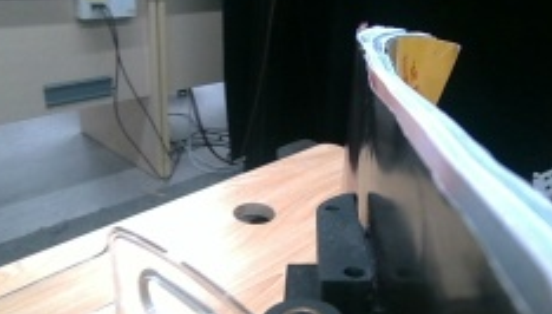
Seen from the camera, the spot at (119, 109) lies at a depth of 188.8 cm.
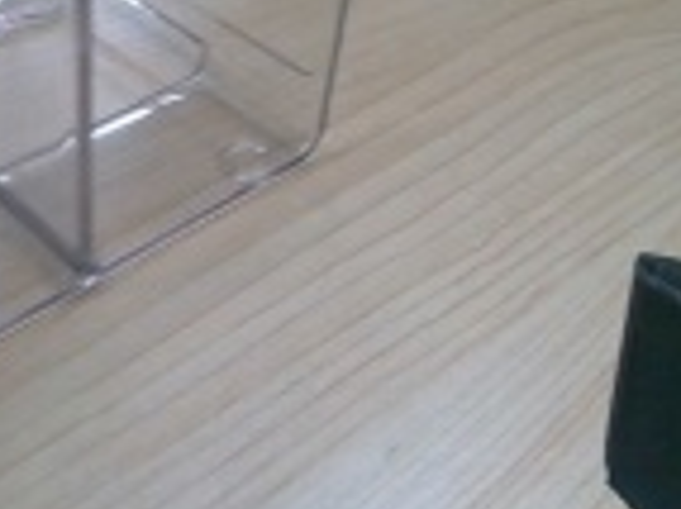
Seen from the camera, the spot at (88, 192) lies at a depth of 21.7 cm.
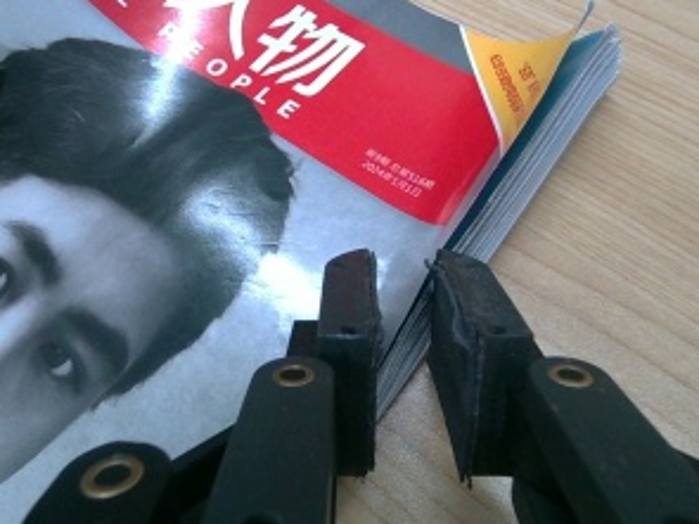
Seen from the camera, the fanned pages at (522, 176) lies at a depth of 11.7 cm.
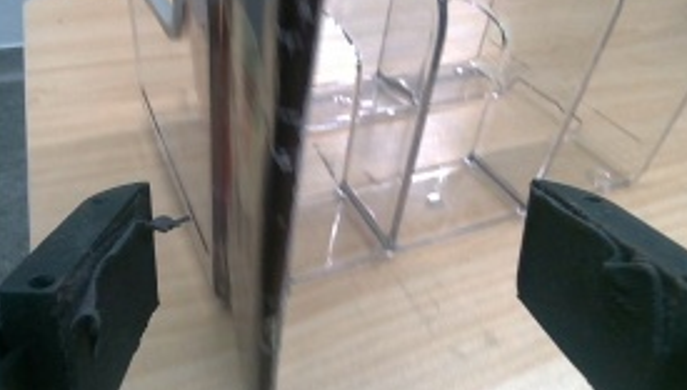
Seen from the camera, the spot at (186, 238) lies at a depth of 23.6 cm.
